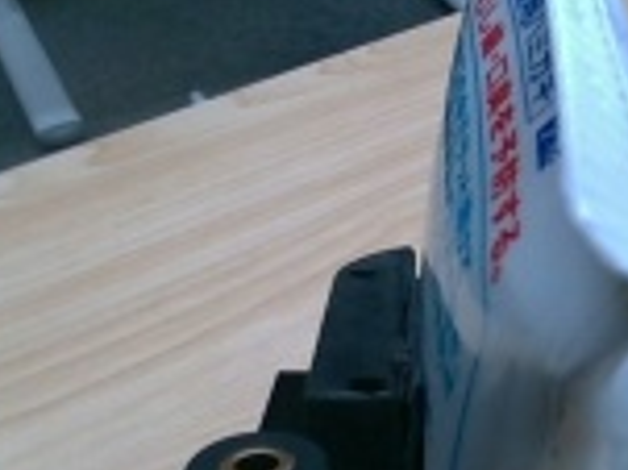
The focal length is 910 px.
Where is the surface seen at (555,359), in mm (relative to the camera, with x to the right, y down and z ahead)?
(17, 9, 64)

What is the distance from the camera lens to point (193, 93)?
1.49 m

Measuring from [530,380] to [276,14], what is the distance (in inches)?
64.02

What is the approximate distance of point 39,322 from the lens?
1.145 ft

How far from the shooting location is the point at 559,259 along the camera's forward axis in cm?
6.3

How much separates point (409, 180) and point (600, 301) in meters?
0.34

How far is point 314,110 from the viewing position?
0.43 metres

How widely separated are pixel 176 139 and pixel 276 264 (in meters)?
0.09

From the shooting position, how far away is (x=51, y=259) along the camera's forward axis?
37.0 cm

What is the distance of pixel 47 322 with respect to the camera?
349mm

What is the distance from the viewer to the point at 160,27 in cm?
161.6

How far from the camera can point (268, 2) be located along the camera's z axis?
1667 mm

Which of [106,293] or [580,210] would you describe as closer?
[580,210]

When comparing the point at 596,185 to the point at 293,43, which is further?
the point at 293,43

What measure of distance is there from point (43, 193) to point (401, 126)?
0.16m

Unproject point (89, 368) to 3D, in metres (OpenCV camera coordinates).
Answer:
(-0.079, 0.048, 0.333)

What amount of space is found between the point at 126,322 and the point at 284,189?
91mm

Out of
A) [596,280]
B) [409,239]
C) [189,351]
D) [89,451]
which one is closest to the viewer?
[596,280]

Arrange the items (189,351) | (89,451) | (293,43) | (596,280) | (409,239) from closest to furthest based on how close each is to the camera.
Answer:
(596,280) → (89,451) → (189,351) → (409,239) → (293,43)

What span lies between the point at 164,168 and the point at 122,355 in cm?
10.0

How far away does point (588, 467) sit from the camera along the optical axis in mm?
67

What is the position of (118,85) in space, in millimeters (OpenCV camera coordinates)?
(-307, -238, 1507)

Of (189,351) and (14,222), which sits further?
(14,222)
